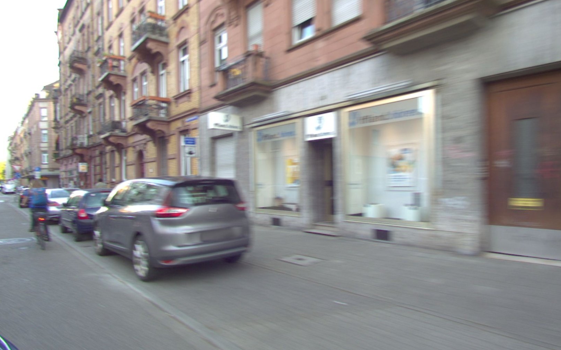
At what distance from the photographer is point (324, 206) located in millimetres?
9496

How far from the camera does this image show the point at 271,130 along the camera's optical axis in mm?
11187

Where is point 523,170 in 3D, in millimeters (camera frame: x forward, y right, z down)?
(5741, 4083, -81)

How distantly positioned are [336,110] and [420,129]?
6.43 ft

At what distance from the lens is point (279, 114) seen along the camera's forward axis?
9682mm

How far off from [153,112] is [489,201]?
52.3 ft

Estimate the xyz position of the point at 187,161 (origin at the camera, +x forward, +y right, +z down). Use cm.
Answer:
(1518, -405, -55)

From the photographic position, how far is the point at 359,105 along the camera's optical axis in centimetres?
786

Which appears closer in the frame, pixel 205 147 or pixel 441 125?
pixel 441 125

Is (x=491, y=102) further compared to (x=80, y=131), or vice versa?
(x=80, y=131)

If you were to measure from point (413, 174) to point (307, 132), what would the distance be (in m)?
2.88

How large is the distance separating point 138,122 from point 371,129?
472 inches

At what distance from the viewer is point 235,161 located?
12.0 metres

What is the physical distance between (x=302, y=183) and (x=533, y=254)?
5994mm

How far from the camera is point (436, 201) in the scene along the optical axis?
23.4ft

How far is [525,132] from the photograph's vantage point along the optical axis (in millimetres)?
5697

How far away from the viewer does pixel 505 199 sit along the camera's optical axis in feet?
19.4

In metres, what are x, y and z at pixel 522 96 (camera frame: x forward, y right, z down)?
(5.72, 4.03, -1.27)

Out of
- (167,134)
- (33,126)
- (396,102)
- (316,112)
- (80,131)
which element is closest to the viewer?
(396,102)

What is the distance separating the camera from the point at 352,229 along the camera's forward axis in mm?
7947

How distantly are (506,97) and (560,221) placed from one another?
216 centimetres

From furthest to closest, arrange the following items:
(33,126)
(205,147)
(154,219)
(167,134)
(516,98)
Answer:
(33,126), (167,134), (205,147), (516,98), (154,219)

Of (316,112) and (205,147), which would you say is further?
(205,147)
